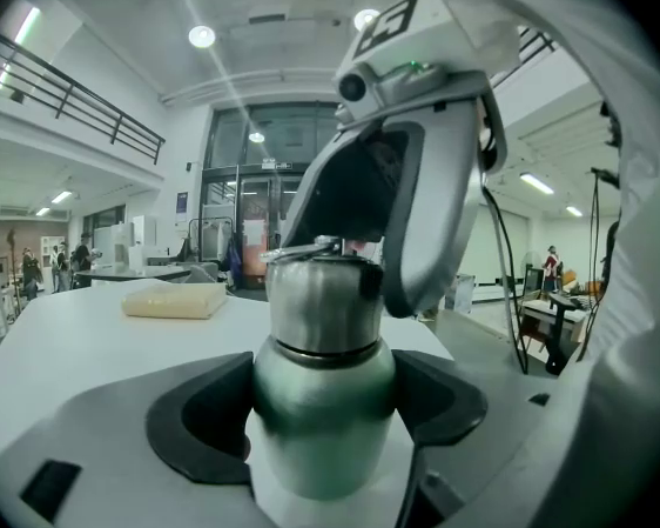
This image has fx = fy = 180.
Could you estimate how far pixel column 369, row 412 is from the camera?
(A) 0.03 m (B) 0.06 m
=> (B)
Could you estimate how far pixel column 305, row 155 is from the camera?
(A) 3.47 m (B) 0.89 m (C) 2.21 m (D) 1.40 m
=> (A)
Depth of the travel cup @ column 323, row 375 from the viewer?
(A) 0.04 m (B) 0.06 m
=> (B)
camera to pixel column 202, row 179 distance pls
(A) 0.74 m (B) 1.22 m (C) 2.00 m (D) 3.28 m
=> (D)
Distance of pixel column 383, row 121 from camera < 0.2 m?
(A) Yes (B) No
=> (A)
